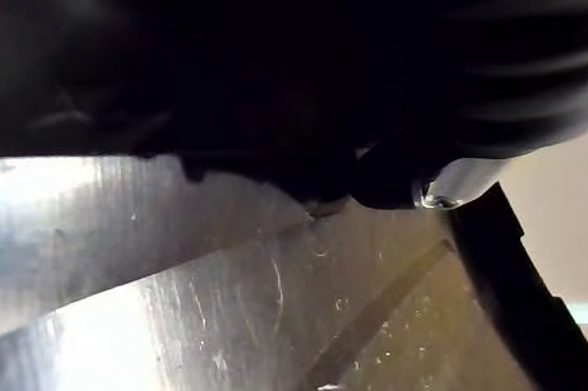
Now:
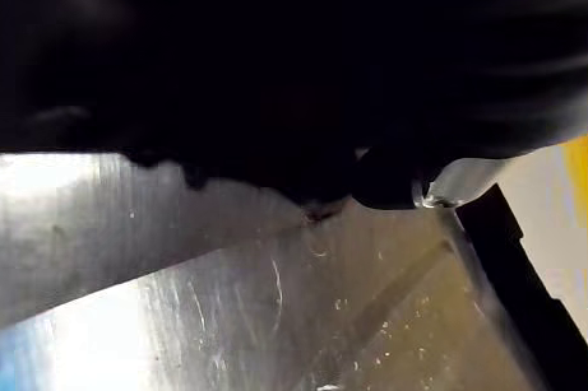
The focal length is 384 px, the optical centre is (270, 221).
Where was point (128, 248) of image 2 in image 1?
moved
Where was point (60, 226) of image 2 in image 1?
moved
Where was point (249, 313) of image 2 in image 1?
moved
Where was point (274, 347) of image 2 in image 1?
moved
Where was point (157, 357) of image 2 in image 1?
moved
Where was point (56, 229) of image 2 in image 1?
moved
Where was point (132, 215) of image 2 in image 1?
moved
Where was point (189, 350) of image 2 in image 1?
moved
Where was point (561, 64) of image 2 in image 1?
on the gripper
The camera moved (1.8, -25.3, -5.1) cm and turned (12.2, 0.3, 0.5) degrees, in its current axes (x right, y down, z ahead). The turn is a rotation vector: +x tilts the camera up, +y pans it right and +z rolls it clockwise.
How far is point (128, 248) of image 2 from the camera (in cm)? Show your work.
Match in image 1: it moved, so can't triangulate
Depth ≈ 7.5 cm
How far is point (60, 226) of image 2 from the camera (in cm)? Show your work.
Match in image 1: it moved, so can't triangulate
Depth ≈ 6.7 cm
